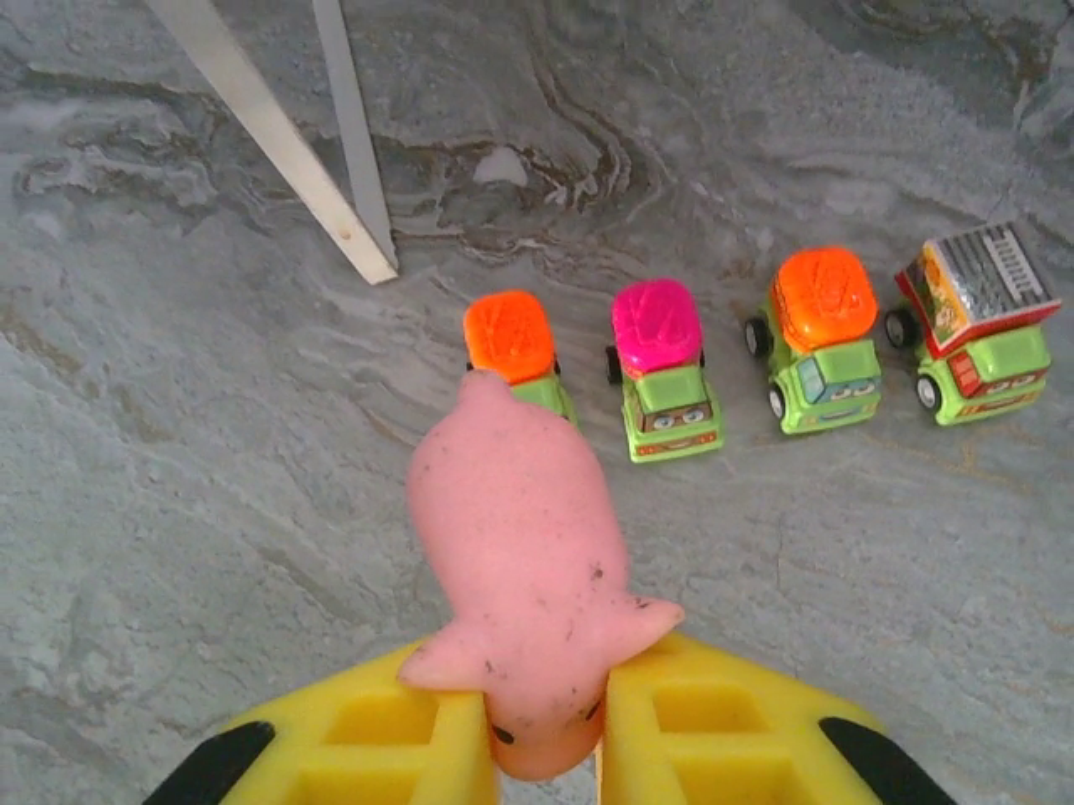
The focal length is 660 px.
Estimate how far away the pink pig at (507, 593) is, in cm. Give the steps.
Real size: about 3.3 cm
Edges: (441, 690), (598, 462)
Size in pixels = sqrt((598 - 441)^2 + (690 - 462)^2) = 277 px
Depth = focal length * real size / size in pixels = 660 * 3.3 / 277 = 7.9 cm
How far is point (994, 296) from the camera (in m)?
0.178
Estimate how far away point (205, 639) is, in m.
0.217
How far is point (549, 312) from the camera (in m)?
0.236
